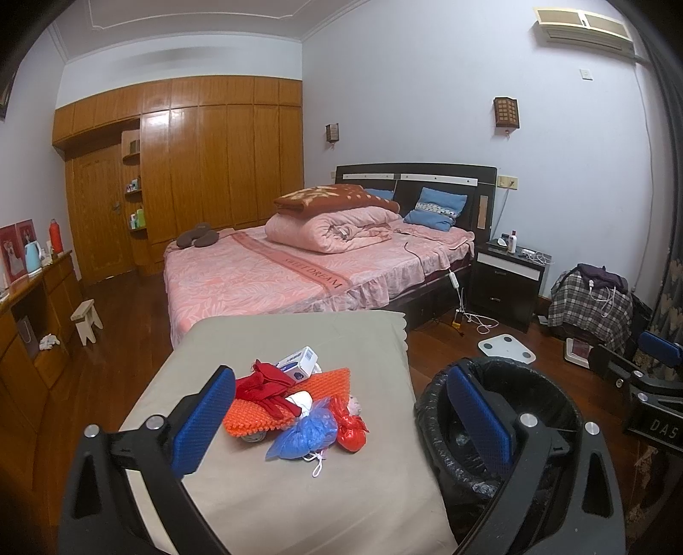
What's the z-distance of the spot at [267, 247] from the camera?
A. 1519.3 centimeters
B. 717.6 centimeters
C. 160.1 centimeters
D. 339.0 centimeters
C
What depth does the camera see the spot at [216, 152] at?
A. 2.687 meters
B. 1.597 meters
A
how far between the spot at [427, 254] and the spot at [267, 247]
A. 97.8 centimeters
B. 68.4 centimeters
A
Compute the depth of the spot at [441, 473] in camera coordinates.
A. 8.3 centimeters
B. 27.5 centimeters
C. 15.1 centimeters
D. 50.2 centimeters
B
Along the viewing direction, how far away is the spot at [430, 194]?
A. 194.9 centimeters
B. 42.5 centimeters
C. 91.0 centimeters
A
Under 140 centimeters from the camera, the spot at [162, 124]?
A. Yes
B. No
B
